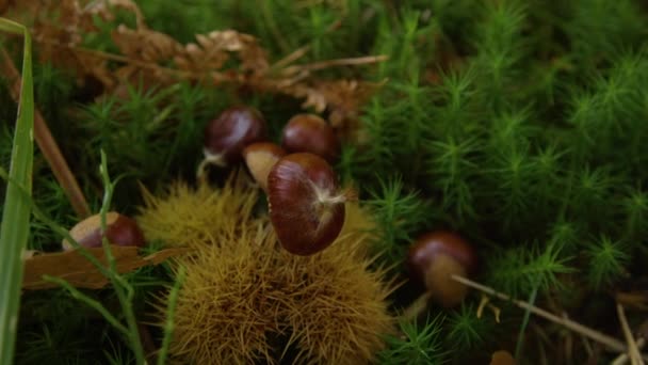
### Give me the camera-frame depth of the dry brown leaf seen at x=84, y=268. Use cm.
31.3 cm

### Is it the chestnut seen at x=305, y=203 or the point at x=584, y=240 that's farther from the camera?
the point at x=584, y=240

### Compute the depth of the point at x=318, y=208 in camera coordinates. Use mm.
316 mm

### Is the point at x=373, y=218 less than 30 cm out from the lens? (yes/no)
no

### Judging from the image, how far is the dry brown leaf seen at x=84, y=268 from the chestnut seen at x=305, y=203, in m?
0.067 m

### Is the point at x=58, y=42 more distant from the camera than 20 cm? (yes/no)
yes

